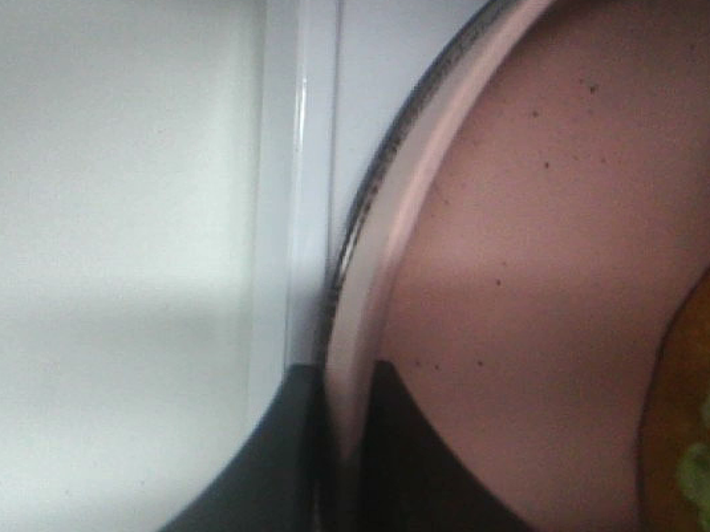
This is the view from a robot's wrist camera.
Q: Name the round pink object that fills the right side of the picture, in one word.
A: Plate
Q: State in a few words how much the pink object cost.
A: Can't tell from the photo.
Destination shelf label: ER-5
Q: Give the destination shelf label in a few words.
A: ER-5
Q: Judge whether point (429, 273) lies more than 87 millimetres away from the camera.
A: yes
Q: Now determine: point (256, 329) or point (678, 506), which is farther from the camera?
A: point (256, 329)
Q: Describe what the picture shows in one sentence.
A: A close-up of a round pink plate with small dark specks and a brown-edged item with green on it at the right, beside a white surface with a raised edge, with dark gripper fingers at the bottom.
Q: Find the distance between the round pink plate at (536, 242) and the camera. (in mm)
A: approximately 139 millimetres
